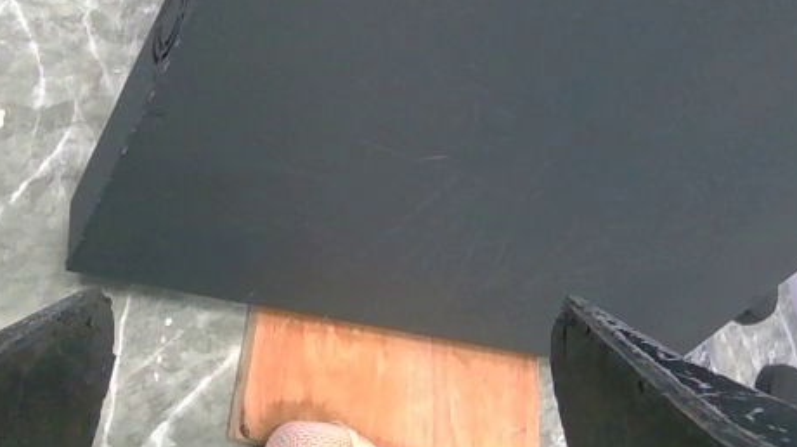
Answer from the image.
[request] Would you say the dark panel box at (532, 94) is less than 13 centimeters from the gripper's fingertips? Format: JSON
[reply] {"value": false}
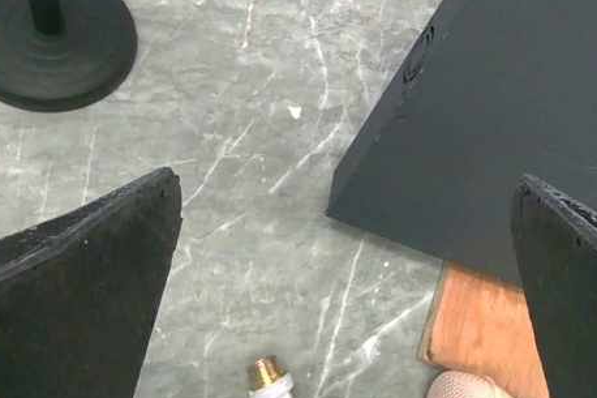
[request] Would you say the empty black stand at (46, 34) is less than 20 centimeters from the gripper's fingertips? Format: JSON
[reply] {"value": false}
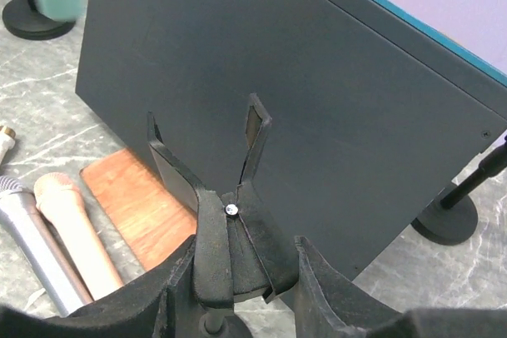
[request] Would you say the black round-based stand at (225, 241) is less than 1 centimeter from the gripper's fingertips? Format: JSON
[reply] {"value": false}
